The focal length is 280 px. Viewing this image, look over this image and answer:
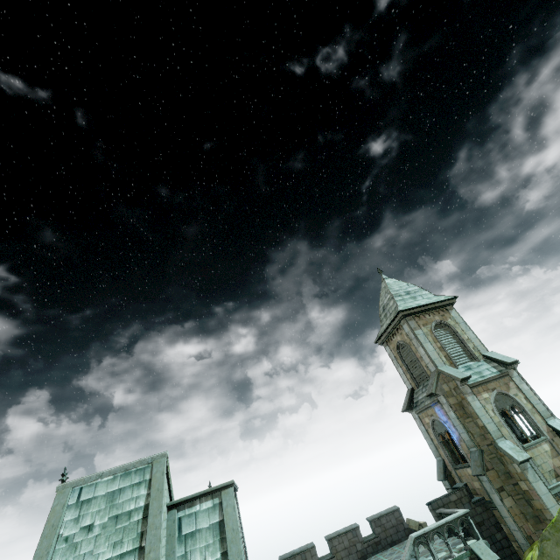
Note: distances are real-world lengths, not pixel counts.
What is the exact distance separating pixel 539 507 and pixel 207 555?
1742cm

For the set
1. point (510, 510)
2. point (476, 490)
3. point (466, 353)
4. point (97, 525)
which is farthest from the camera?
point (466, 353)

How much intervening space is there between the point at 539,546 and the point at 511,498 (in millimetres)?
13285

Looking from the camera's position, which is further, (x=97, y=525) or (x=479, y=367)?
(x=479, y=367)

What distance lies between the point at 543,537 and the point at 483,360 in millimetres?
17157

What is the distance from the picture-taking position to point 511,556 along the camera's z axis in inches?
621

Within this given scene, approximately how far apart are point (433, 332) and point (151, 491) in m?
21.3

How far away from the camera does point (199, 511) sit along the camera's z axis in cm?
1500

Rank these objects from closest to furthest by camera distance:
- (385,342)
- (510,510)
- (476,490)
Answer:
(510,510) < (476,490) < (385,342)

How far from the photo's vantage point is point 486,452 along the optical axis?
1705cm

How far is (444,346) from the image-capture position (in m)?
21.4

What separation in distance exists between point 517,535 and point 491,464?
3197 mm

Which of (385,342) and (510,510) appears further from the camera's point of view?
(385,342)

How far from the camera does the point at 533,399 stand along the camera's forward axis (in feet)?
60.8

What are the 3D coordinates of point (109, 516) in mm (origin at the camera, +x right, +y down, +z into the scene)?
(-8429, 11722, 13867)

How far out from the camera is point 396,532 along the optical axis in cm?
1872

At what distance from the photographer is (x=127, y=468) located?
1574 cm

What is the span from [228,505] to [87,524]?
22.2 ft

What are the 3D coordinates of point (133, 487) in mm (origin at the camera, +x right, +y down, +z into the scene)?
(-7823, 11092, 14945)

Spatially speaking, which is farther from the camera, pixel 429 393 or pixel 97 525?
pixel 429 393

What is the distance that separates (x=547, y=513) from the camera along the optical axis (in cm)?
1460

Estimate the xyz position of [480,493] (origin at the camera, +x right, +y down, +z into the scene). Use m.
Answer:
(12.65, 13.48, 17.64)

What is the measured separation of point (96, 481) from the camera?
15.3 metres
